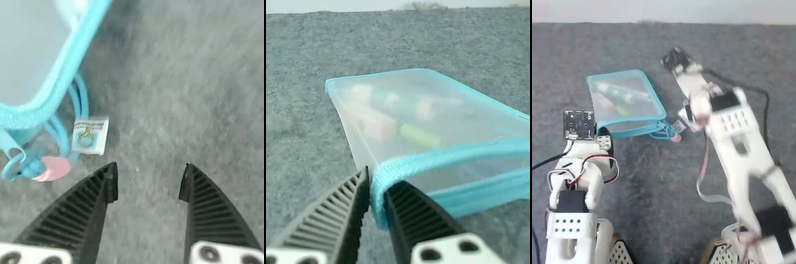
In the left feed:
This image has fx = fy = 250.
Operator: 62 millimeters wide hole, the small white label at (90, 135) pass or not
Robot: Yes
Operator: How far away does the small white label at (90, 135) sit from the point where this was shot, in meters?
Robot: Maybe 0.215 meters.
